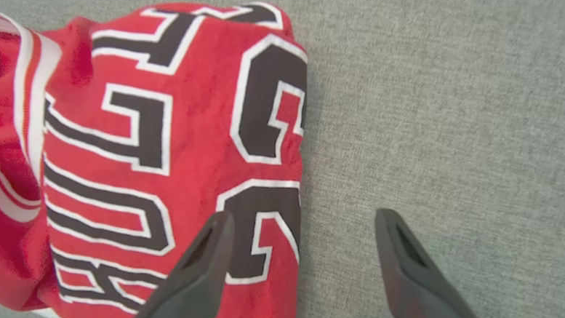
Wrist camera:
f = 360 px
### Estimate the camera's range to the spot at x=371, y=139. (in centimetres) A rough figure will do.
15 centimeters.

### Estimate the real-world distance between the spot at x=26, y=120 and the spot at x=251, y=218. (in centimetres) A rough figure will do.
12 centimeters.

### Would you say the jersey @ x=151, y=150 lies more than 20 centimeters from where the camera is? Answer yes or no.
No.

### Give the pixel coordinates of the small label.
I don't see a small label.

